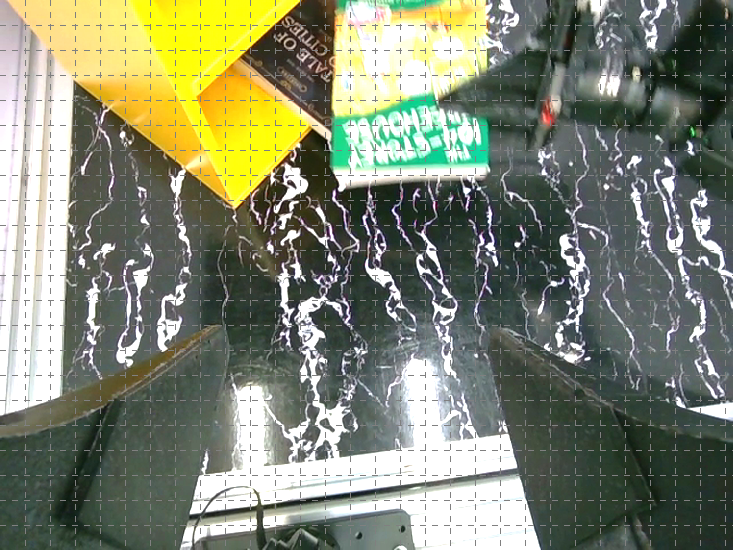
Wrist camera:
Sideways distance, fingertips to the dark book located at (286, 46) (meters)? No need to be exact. left: 0.09
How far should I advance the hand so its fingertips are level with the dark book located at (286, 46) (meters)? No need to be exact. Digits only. 0.42
